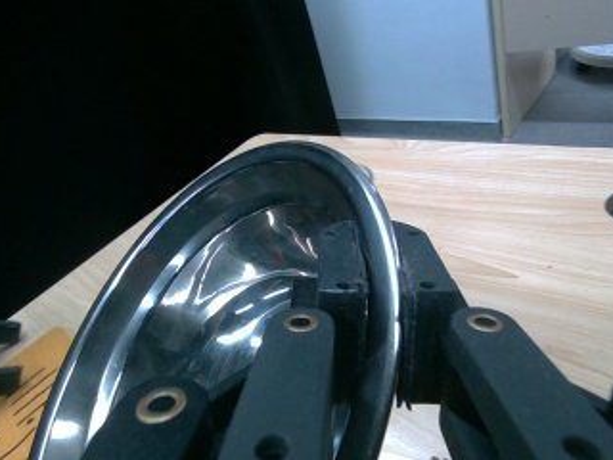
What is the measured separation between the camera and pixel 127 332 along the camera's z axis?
18.4 cm

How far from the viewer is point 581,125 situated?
1.400 meters

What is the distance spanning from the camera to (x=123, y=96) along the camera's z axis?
1.348 metres

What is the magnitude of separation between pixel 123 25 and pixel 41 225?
65.0 cm

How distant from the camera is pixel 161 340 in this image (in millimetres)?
183

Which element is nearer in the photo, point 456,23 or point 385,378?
point 385,378

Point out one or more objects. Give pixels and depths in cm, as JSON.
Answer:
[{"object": "bowl", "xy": [217, 288], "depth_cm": 18.6}]

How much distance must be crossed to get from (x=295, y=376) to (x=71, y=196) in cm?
141.3

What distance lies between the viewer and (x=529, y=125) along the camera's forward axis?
1.518 m

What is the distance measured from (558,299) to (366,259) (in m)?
0.241

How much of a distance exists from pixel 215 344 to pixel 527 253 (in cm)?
25.0

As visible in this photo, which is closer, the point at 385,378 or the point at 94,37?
the point at 385,378

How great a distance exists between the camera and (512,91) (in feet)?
4.818

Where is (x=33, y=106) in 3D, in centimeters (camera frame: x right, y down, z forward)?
(-73.7, -33.5, 117.1)

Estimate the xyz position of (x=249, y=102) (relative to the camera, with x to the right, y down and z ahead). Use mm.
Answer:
(-220, -505, 1666)

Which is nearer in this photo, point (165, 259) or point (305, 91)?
point (165, 259)

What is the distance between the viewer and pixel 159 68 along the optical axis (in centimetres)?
142.0

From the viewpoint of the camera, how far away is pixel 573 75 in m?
1.686
